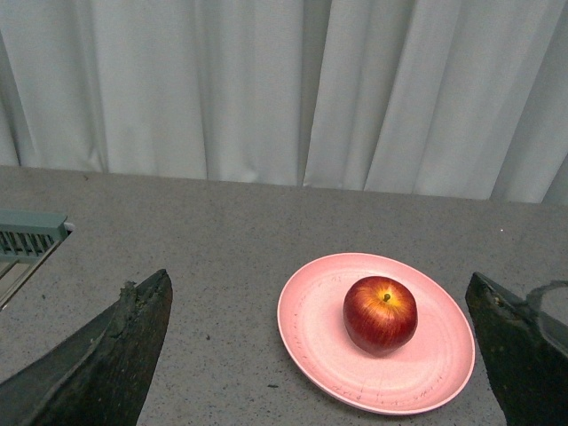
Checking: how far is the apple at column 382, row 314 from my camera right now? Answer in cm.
Around 36.4 centimetres.
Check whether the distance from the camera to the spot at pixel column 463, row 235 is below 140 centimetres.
Yes.
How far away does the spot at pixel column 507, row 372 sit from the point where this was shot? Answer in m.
Around 0.083 metres.
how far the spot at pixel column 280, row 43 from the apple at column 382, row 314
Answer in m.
Around 0.460 metres.
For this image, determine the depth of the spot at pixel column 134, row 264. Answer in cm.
Around 51.2 centimetres.
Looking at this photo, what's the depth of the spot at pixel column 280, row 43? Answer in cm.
Around 58.6 centimetres.
